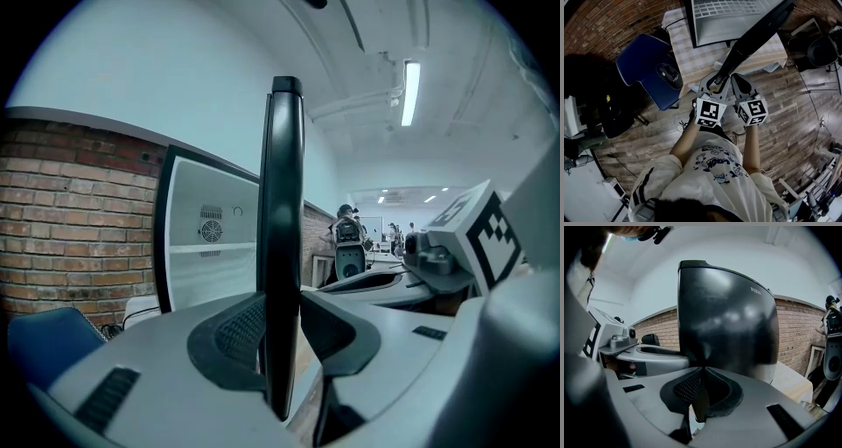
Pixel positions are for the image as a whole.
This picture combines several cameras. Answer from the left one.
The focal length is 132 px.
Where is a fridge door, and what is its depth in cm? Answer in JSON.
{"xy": [285, 201], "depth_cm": 10.2}
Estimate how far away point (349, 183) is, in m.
2.789
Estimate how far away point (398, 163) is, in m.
2.097
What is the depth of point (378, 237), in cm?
360.9
